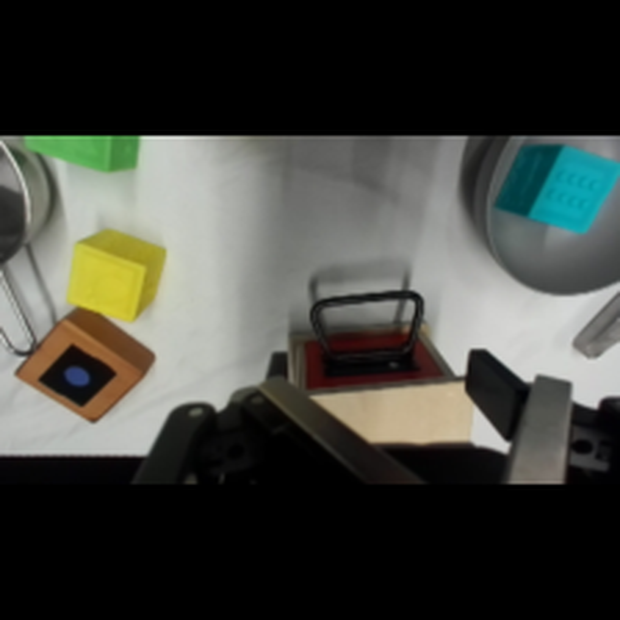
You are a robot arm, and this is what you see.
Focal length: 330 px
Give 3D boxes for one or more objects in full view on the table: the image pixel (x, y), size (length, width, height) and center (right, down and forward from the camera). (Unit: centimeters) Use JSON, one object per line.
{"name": "yellow block", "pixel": [114, 275], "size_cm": [6.3, 6.0, 5.2], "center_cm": [-17.0, -3.4, 30.7]}

